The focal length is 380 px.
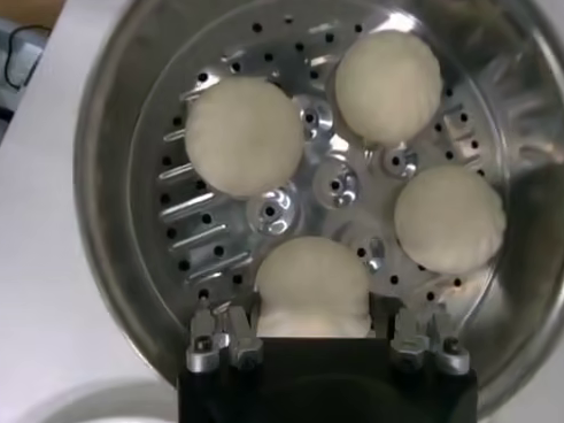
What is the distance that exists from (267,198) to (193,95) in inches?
3.39

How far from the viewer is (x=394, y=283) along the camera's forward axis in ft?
0.917

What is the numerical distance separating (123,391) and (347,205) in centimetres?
29.1

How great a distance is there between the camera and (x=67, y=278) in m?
0.378

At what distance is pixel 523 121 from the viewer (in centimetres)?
25.4

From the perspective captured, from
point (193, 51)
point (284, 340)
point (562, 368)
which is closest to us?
point (284, 340)

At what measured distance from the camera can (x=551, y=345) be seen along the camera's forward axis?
209 millimetres

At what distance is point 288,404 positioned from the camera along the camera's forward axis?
12.4 centimetres

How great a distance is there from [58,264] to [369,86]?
33.3cm

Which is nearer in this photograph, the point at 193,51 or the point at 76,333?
the point at 193,51

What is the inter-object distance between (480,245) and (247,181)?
0.535ft

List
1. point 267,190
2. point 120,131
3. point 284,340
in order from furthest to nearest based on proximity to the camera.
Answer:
point 267,190 > point 120,131 > point 284,340

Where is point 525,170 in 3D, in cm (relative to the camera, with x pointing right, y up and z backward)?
(16.9, 2.8, -25.7)

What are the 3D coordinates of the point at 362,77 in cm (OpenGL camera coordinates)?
(5.4, 9.0, -25.4)

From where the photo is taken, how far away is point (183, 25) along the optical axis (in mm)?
240

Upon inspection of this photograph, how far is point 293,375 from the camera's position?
0.140 metres

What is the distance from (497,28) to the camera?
0.247m

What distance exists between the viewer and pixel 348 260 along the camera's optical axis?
244mm

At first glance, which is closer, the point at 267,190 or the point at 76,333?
the point at 267,190

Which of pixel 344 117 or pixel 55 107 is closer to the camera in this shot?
pixel 344 117

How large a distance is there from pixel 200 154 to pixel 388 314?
13.8 centimetres

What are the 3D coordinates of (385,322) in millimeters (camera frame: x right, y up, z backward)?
(55, -59, -198)

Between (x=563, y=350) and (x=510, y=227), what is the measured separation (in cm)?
21.7
